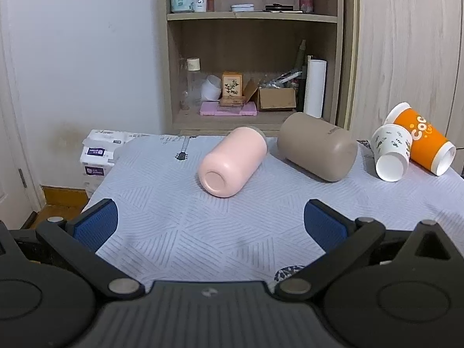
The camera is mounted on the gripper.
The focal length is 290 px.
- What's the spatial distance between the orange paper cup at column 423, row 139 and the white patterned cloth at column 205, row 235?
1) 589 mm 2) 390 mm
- 2)
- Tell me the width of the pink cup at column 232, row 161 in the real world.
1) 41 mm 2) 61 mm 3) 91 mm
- 2)
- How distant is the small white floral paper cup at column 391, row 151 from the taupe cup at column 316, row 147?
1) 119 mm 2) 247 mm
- 1)
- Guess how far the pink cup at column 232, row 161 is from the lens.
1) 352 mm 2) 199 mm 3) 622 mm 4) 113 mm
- 1)
